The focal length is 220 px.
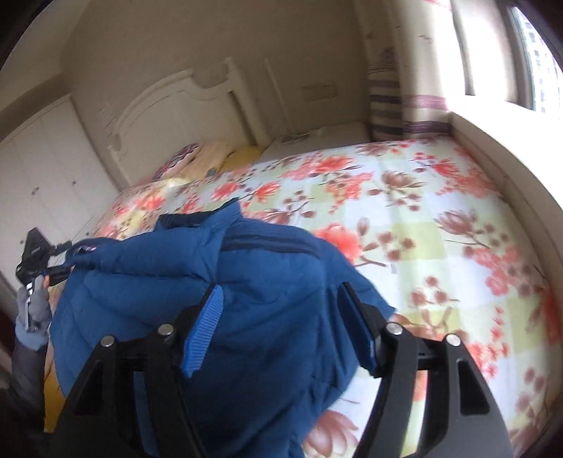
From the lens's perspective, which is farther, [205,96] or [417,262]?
[205,96]

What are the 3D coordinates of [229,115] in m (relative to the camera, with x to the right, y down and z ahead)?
(-0.298, -0.674, 1.100)

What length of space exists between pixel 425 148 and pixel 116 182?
8.563 ft

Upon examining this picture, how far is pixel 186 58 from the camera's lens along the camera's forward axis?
0.891 metres

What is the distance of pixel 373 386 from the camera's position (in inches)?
4.53

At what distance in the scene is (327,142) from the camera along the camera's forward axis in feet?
2.839

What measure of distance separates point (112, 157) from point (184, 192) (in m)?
1.801

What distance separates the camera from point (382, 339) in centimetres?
6.9

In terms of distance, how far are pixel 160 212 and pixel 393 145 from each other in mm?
594

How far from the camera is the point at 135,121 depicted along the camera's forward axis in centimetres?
123.3

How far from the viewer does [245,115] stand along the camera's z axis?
1.077m

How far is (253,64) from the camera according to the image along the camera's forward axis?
2.888 ft

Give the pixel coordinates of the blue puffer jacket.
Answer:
(246, 299)

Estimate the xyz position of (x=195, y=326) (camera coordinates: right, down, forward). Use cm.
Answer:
(-3.4, 3.7, 7.5)

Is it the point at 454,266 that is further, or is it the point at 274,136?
the point at 274,136

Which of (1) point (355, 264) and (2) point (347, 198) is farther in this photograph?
(2) point (347, 198)

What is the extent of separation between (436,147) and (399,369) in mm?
428

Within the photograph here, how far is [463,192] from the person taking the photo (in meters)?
0.218
